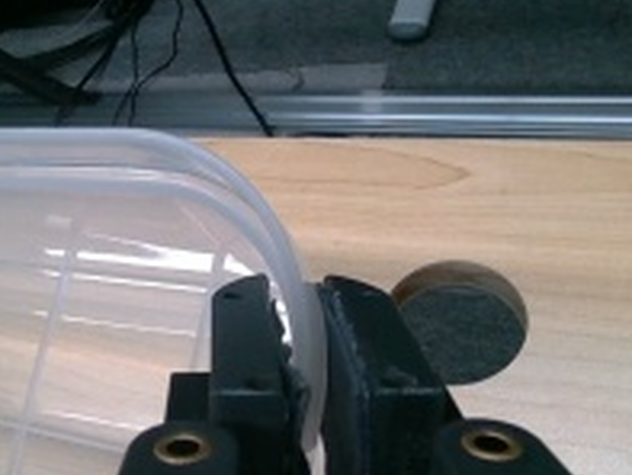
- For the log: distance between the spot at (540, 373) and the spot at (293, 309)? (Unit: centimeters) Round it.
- 16 centimeters
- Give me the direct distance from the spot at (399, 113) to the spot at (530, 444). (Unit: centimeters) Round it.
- 117 centimeters
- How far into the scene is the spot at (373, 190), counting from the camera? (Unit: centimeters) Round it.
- 29 centimeters
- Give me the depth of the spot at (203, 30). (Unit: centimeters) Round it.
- 147 centimeters
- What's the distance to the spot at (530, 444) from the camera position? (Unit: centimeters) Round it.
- 7 centimeters
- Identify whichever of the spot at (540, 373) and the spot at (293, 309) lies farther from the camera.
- the spot at (540, 373)
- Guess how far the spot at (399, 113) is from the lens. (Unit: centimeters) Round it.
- 122 centimeters
